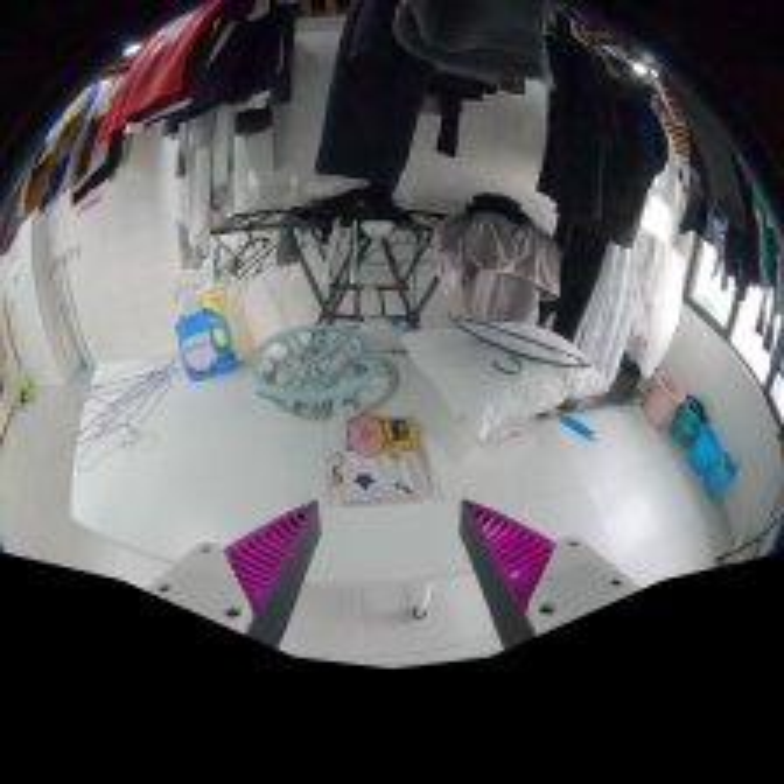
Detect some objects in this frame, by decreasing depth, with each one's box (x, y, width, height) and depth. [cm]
yellow bottle: [200, 290, 52, 67]; 185.2 cm
black pants: [539, 220, 70, 120]; 110.2 cm
gray shirt: [434, 214, 126, 108]; 110.2 cm
black metal drying rack: [210, 210, 234, 119]; 103.2 cm
blue detergent bottle: [175, 290, 63, 92]; 66.8 cm
white pillow: [399, 326, 210, 115]; 56.9 cm

